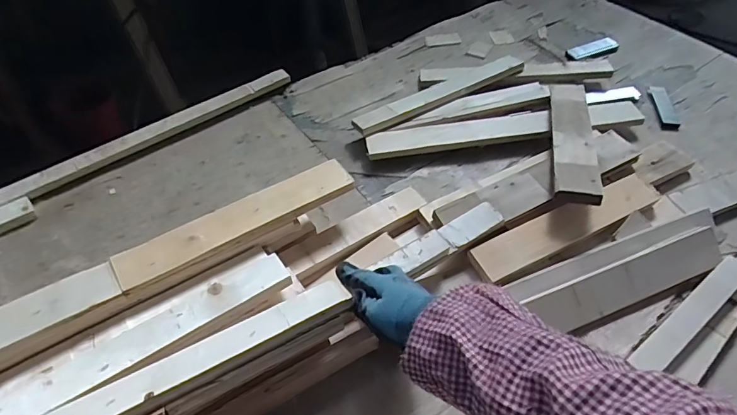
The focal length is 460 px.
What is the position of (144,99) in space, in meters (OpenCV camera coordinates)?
(-0.657, -0.317, 1.343)

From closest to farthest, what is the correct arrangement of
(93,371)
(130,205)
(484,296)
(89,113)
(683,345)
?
(484,296) < (93,371) < (683,345) < (130,205) < (89,113)

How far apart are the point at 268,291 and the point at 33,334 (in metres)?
0.223

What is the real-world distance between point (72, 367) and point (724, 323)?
682 mm

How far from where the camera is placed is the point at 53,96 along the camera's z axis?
57.57 inches

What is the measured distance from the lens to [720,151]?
2.304ft

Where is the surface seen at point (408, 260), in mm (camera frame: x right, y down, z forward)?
(45, 60, 520)

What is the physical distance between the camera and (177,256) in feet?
1.649

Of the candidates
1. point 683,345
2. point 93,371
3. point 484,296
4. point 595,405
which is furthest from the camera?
point 683,345

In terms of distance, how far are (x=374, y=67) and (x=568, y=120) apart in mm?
387

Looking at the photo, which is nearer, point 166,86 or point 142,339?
point 142,339

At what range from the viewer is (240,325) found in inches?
16.80

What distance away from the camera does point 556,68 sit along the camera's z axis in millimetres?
834

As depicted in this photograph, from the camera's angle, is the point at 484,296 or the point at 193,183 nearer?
the point at 484,296

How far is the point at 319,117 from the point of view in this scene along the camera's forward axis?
2.649ft

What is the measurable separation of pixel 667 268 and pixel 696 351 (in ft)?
0.343

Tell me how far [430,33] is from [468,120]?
305 millimetres

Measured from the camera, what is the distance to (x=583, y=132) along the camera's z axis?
662 millimetres

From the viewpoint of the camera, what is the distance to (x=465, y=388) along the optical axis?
0.316 metres

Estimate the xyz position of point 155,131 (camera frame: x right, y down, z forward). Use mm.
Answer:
(-355, -126, 761)

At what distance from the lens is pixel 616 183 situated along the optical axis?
2.079ft

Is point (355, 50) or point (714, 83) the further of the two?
point (355, 50)

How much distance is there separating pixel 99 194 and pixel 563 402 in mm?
685
